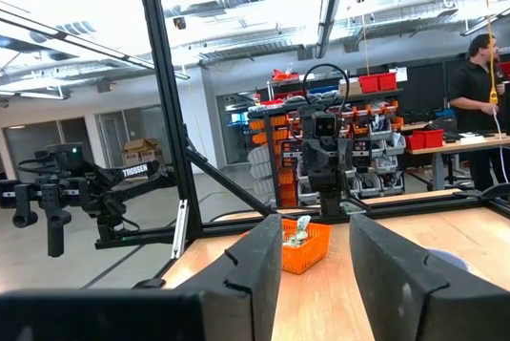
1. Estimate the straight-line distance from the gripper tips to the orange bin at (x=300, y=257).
0.439 metres
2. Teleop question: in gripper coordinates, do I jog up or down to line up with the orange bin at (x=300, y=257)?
down
